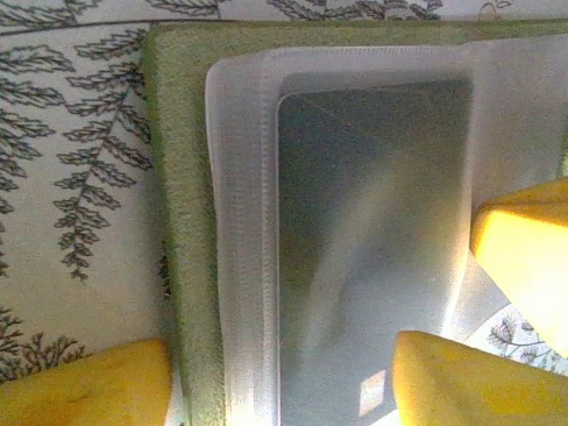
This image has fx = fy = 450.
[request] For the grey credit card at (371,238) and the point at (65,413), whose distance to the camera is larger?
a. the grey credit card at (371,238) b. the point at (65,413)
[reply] a
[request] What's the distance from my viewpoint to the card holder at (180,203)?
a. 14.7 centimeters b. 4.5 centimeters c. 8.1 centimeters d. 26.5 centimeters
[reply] c
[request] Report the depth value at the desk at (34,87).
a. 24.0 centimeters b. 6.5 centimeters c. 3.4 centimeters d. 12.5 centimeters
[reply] b
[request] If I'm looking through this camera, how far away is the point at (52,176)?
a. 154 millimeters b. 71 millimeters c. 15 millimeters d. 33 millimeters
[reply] b
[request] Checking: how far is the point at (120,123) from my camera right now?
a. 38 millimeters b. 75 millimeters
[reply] b
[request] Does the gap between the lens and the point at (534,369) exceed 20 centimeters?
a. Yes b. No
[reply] b
